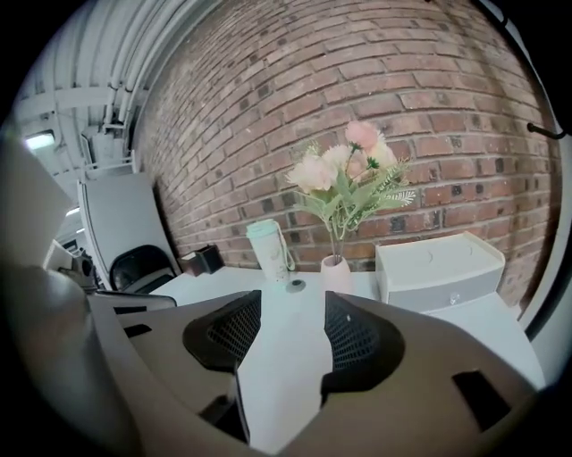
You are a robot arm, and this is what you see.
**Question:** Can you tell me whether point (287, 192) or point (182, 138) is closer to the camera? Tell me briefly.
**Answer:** Point (287, 192) is closer to the camera.

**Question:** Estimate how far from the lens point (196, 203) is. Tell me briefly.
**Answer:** About 23.0 inches.

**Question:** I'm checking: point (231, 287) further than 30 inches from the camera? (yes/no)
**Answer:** no

